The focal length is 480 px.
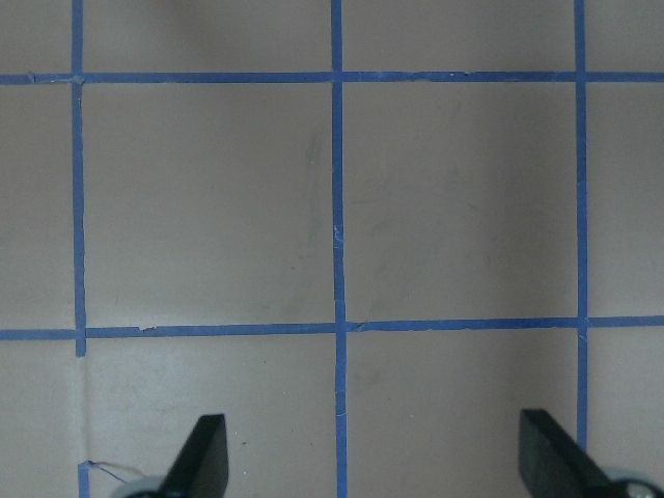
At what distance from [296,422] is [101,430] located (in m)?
0.186

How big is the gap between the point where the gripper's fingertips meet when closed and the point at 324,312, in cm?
30.5

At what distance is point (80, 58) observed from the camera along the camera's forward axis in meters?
0.448

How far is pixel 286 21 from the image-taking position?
0.455 m

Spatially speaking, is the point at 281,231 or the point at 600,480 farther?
the point at 281,231

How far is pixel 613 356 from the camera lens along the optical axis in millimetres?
476

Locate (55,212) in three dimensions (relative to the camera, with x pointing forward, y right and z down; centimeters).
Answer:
(45.1, -26.1, -3.5)

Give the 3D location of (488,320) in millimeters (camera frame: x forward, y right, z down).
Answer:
(470, 150, 69)

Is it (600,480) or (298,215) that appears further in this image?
(298,215)

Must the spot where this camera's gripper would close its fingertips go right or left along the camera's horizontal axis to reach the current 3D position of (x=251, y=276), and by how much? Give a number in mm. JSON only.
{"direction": "left", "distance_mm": 91}

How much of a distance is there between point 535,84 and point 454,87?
0.260 feet

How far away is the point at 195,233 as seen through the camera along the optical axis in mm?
457

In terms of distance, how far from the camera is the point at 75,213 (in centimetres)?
45.2

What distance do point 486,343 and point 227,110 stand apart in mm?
334

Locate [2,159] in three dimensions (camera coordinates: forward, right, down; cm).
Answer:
(44.8, -31.0, -8.4)

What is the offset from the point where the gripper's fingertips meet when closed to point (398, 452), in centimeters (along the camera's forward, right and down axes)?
(31.1, 5.1, 14.1)

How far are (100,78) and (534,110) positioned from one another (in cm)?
41.3

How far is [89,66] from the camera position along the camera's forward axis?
449mm

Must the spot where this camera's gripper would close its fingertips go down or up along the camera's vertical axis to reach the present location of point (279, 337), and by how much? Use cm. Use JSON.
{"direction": "down", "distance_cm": 2.7}

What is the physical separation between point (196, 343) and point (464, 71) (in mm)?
365

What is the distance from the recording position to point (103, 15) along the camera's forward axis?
17.64 inches

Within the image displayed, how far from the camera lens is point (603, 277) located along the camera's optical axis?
47.4 cm

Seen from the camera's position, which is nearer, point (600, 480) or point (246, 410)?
point (600, 480)

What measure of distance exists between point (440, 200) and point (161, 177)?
0.873 ft

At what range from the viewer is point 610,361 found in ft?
1.563
